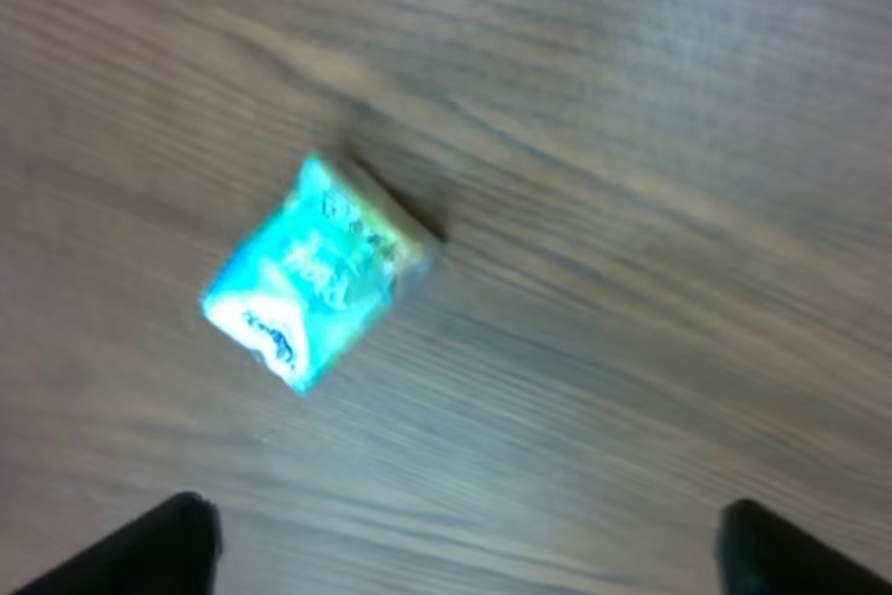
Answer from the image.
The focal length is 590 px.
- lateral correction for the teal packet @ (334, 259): left
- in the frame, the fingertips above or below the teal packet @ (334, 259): below
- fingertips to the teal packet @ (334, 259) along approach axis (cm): 10.9
